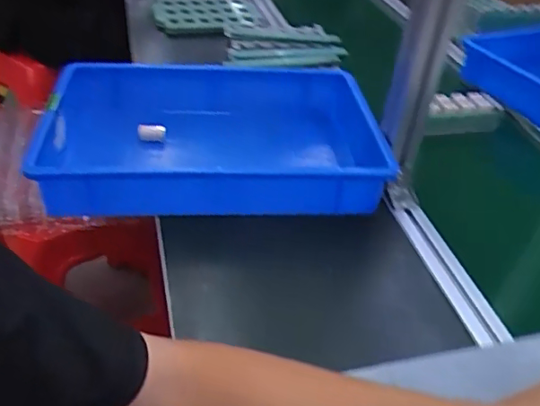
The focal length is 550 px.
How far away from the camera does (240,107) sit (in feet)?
2.898

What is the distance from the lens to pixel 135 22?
1.265 meters

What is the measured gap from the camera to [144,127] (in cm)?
81.5

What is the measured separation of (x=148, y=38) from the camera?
1.209 meters

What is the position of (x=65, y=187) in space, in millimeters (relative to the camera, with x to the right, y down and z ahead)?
(-233, -18, 631)

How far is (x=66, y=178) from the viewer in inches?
24.46

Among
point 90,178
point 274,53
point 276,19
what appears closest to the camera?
point 90,178

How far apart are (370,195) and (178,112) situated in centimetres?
35.5

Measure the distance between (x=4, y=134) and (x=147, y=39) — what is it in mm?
382

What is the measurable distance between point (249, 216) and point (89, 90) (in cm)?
34.1

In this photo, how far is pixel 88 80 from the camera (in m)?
0.832

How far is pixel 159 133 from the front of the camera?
2.708 feet

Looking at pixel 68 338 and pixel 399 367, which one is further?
pixel 399 367

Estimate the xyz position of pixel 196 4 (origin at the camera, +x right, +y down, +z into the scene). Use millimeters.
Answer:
(-166, -449, 1255)

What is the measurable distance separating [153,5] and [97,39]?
320 mm

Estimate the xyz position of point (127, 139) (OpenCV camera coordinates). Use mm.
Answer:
(-209, -93, 813)

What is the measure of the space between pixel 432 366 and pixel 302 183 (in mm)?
253

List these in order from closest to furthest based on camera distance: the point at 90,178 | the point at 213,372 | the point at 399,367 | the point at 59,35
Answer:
the point at 213,372
the point at 399,367
the point at 90,178
the point at 59,35

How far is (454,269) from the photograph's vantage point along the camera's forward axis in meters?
0.656

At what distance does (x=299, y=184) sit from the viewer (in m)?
0.657

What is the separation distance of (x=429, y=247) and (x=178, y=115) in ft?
1.430

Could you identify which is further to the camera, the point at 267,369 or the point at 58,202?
the point at 58,202

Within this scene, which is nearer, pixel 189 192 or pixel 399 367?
pixel 399 367
